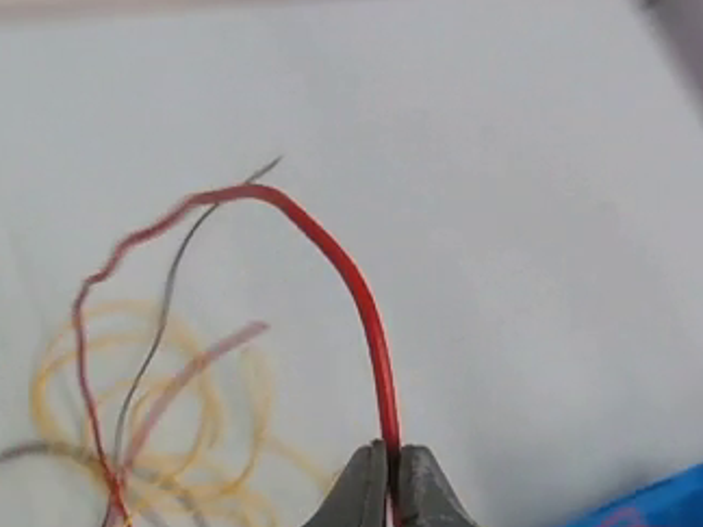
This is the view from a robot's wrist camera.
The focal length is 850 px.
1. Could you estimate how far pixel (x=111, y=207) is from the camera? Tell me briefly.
The camera is 56.7 cm from pixel (x=111, y=207).
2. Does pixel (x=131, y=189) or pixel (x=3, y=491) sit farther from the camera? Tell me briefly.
Pixel (x=131, y=189), by depth.
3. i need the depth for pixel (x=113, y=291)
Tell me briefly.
Pixel (x=113, y=291) sits about 53.9 cm away.
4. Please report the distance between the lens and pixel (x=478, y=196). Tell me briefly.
Approximately 66.7 cm.
